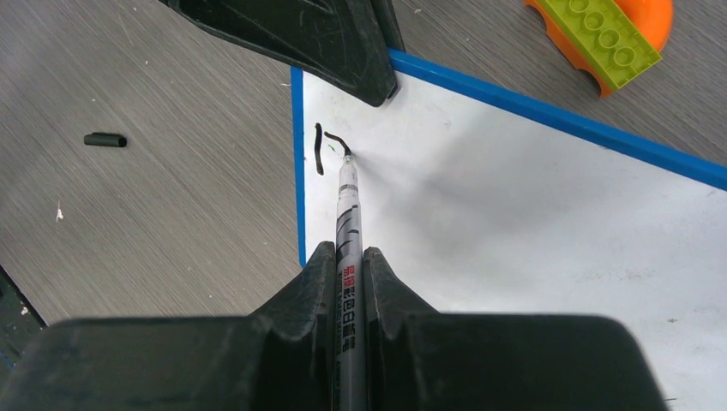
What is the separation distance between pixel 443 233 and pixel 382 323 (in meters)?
0.122

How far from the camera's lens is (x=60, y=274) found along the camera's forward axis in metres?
0.395

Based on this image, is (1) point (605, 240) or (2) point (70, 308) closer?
(1) point (605, 240)

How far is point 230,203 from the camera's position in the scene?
350 millimetres

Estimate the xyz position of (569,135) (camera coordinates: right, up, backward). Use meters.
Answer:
(0.071, 0.025, -0.124)

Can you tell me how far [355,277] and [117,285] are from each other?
36.1 cm

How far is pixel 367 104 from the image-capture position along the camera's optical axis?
14.3 cm

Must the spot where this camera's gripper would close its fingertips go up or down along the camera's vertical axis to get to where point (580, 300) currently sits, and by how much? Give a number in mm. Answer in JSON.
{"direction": "down", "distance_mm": 26}

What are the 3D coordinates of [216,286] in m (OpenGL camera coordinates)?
(-0.137, -0.073, -0.355)

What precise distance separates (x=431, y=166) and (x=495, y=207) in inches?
1.31

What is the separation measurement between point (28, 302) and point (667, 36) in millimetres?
649

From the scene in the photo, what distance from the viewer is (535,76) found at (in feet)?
0.954

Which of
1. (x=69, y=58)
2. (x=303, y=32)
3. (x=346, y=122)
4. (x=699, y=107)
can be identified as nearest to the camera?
(x=303, y=32)

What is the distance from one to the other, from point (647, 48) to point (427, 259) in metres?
0.211

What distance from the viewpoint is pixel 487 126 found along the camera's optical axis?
0.440 ft

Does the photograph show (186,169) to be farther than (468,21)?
Yes

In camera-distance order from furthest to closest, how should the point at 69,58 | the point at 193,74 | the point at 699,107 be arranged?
the point at 69,58, the point at 193,74, the point at 699,107

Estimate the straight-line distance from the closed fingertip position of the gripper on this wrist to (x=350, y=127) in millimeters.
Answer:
57

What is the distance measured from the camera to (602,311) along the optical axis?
178mm

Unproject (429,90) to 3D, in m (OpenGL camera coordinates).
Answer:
(0.026, 0.044, -0.134)

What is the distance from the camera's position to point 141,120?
369 mm

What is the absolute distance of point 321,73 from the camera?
137 millimetres

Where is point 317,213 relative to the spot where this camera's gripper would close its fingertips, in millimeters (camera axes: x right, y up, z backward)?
(-22, 16, -78)

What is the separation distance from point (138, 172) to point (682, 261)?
0.419 meters

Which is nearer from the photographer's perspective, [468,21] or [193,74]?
[468,21]

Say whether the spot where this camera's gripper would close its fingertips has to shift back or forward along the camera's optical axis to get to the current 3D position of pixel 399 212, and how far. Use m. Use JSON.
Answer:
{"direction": "forward", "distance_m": 0.043}

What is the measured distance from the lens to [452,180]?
0.160 m
